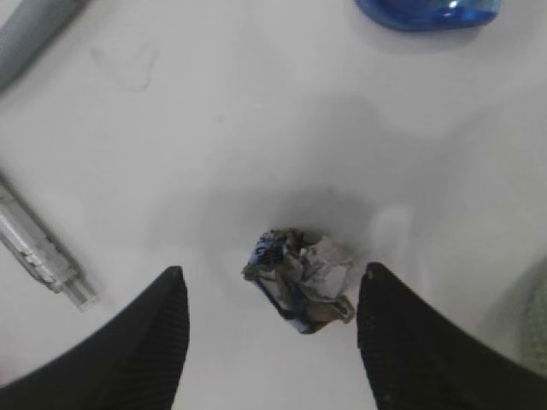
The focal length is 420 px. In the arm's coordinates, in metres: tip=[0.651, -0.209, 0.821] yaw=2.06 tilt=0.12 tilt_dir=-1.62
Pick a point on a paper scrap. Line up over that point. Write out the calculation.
Paper scrap: at (301, 277)
Going straight down, the gripper lands at: (272, 262)
Error right in the image ≈ 0.009 m
Error up in the image ≈ -0.004 m
Image right, in the arm's axes = (cos(yaw), sin(yaw)) = (cos(2.06), sin(2.06)) = (-0.470, 0.883)
Image up, in the arm's axes = (-sin(yaw), cos(yaw)) = (-0.883, -0.470)
Move = error right × image right + error up × image up = 0.009 × (-0.470, 0.883) + (-0.004) × (-0.883, -0.470) = (-0.001, 0.010) m
New position = tip + move = (0.651, -0.209) + (-0.001, 0.010) = (0.650, -0.199) m
Distance to move = √((-0.001)² + 0.010²) = 0.010 m
Lined up before moving (within 0.02 m)? 0.010 < 0.02, so yes
